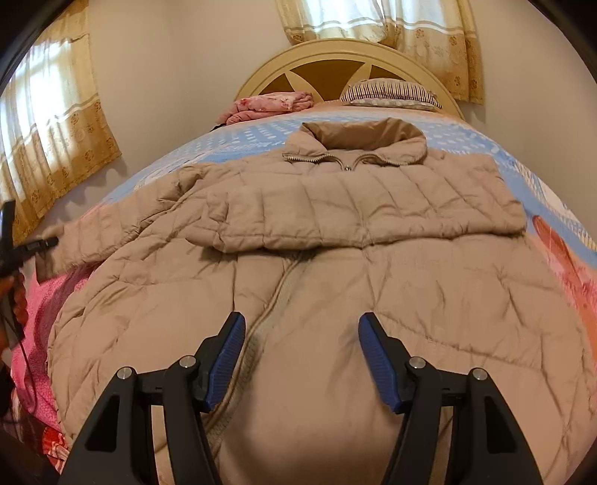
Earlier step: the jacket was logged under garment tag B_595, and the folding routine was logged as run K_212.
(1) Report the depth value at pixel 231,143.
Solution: ~0.721 m
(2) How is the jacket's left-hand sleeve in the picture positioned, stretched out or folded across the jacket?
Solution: Stretched out to the side
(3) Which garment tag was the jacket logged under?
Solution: The jacket was logged under garment tag B_595.
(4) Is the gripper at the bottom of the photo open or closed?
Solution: Open
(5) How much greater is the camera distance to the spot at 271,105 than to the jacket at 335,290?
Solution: ~0.966 m
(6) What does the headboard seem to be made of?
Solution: Wood
